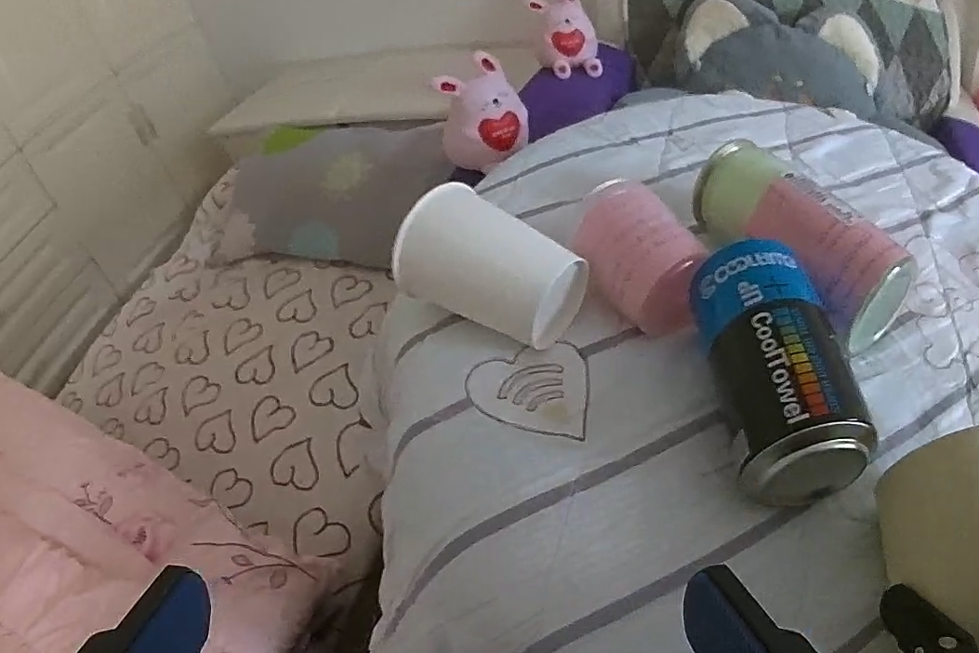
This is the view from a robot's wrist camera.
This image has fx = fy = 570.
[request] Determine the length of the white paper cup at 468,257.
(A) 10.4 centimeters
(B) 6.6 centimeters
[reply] A
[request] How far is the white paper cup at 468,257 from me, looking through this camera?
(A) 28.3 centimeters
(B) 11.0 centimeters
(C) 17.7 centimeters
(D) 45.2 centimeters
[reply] A
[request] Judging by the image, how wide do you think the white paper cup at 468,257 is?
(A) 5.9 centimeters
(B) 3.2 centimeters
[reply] A
